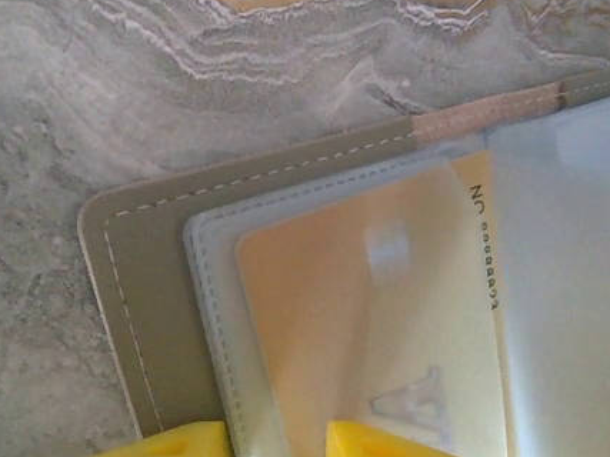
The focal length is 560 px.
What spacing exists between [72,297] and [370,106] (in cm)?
6.1

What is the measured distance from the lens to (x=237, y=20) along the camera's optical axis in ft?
0.292

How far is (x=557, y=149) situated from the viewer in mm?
123

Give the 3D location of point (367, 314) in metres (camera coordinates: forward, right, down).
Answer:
(0.099, 0.011, 0.015)

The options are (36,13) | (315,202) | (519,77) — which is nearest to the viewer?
(36,13)

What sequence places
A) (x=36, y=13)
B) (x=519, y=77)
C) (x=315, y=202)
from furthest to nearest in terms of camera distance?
1. (x=519, y=77)
2. (x=315, y=202)
3. (x=36, y=13)

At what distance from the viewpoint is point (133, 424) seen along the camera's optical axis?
0.283 ft

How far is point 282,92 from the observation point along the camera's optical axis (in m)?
0.094

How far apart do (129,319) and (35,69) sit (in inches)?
1.51

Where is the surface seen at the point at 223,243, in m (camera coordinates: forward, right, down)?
(0.087, -0.013, 0.002)

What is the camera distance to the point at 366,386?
100 mm

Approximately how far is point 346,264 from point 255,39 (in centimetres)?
4.0

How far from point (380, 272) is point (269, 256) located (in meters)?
0.022

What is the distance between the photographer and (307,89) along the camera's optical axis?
97 millimetres

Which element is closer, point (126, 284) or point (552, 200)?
point (126, 284)

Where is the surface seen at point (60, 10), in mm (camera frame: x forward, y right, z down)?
(76, -34, -30)

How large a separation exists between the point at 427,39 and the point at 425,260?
4.2 centimetres

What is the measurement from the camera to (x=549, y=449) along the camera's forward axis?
0.126 m

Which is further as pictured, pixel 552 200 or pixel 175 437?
pixel 552 200

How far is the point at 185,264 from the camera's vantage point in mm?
86

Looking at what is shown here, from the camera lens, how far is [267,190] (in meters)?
0.092

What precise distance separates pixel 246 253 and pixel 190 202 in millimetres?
12
